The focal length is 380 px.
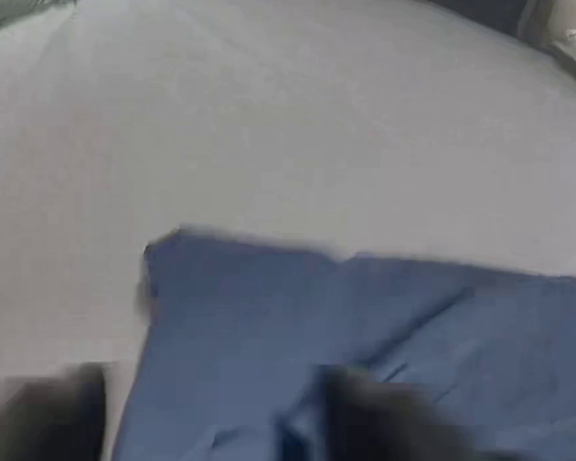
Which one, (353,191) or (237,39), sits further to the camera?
(237,39)

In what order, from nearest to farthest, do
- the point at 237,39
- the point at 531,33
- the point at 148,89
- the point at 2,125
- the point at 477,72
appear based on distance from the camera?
the point at 2,125
the point at 148,89
the point at 237,39
the point at 477,72
the point at 531,33

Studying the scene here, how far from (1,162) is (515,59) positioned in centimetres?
117.6

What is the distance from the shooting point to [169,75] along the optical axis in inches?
13.81

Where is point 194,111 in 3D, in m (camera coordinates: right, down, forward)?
(-0.080, -0.105, 0.316)

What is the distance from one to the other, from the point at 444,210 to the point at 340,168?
3.75 inches

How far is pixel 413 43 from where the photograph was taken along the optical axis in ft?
2.150

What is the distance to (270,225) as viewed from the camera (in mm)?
246

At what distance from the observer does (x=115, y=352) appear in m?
0.166

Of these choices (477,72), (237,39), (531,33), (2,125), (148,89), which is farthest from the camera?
(531,33)

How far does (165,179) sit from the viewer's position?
252mm

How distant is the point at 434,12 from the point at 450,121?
857mm

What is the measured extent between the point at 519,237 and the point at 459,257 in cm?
9.3

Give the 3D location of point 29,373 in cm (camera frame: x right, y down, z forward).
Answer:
(-12.0, 7.1, 14.5)

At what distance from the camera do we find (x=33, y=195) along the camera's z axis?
21.3 cm

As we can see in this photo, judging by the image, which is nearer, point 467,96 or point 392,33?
point 467,96

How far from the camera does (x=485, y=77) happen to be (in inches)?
24.84

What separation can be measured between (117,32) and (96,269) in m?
0.375

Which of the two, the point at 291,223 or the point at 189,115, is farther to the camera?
the point at 189,115

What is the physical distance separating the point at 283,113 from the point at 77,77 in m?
0.211

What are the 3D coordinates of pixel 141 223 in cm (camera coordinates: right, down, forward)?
(-9.0, -0.4, 22.2)

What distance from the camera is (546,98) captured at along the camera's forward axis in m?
0.691

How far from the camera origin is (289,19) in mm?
570
